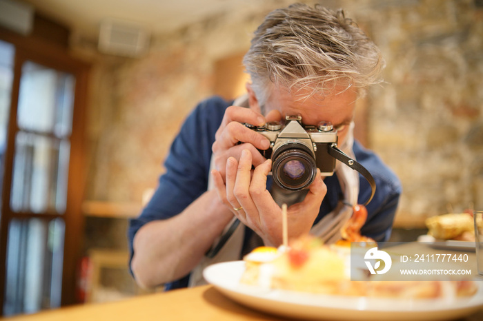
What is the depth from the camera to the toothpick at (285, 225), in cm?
35.4
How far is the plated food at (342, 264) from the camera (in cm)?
30.7
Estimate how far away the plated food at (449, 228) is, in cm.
72.9
